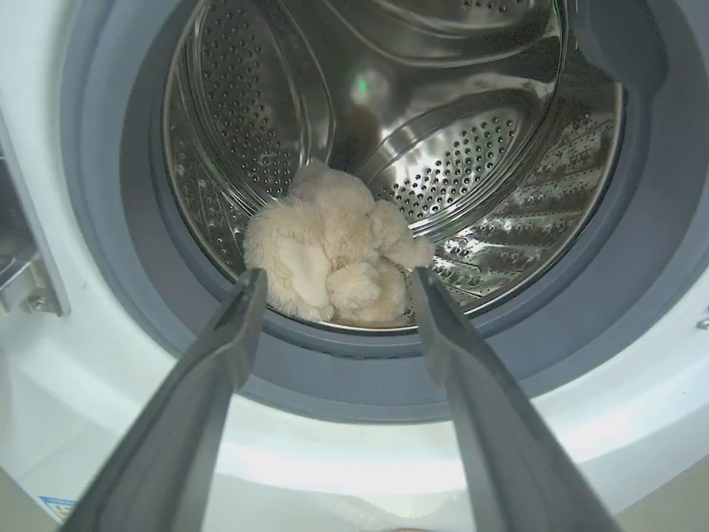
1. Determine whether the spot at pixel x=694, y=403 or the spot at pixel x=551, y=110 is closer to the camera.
The spot at pixel x=694, y=403
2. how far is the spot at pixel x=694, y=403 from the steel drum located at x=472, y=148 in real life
Approx. 41.8 cm
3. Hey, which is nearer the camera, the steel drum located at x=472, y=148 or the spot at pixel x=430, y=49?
The spot at pixel x=430, y=49
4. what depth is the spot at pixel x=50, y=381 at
Approx. 23.1 cm
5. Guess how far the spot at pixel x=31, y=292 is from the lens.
Approx. 19.7 cm
